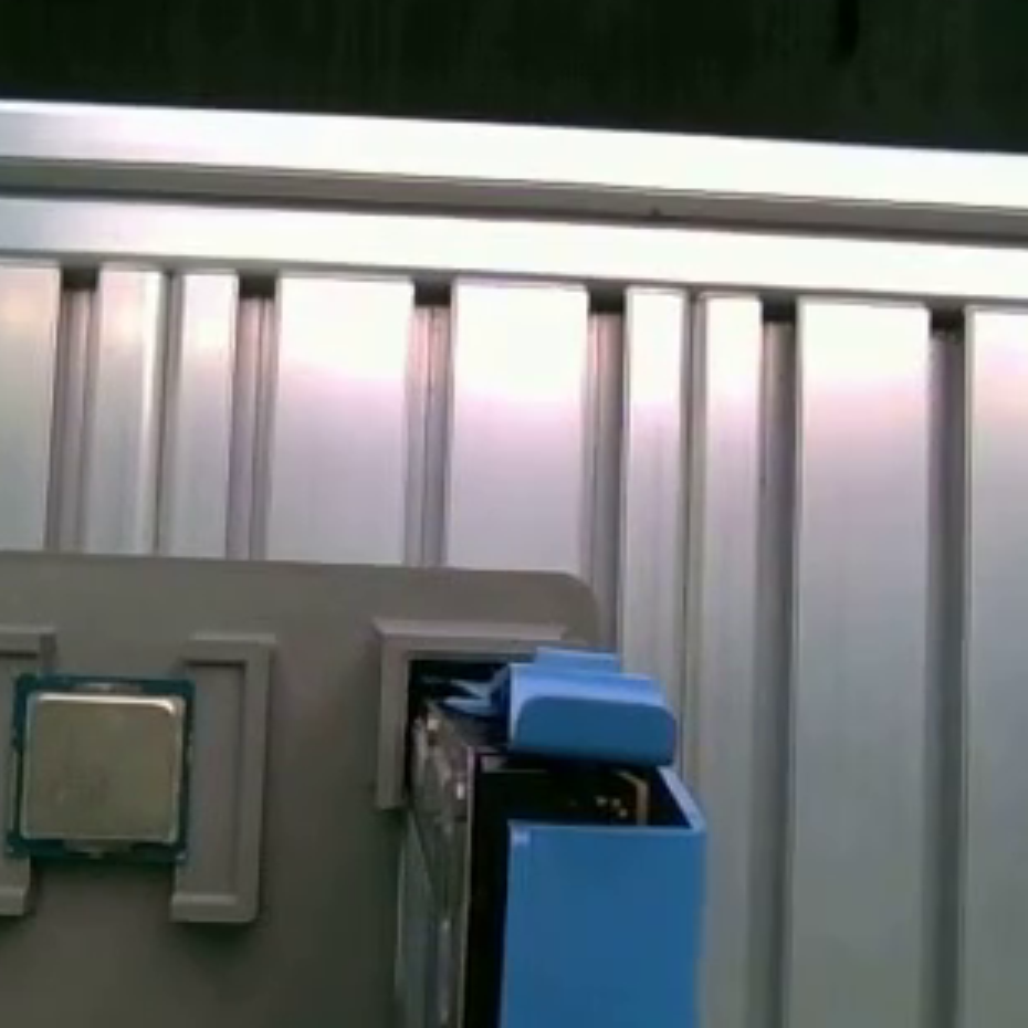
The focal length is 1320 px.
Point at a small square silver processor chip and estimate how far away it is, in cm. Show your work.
Location: (104, 747)
Opposite edges: (96, 854), (106, 685)
Size in pixels = √((106 − 96)² + (854 − 685)²) = 169 px
Actual size ≈ 3.4 cm
Depth = focal length × actual size ÷ size in pixels = 1320 × 3.4 ÷ 169 = 26.6 cm
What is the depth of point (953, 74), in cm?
114.9
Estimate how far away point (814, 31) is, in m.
1.144
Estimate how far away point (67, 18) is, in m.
1.110
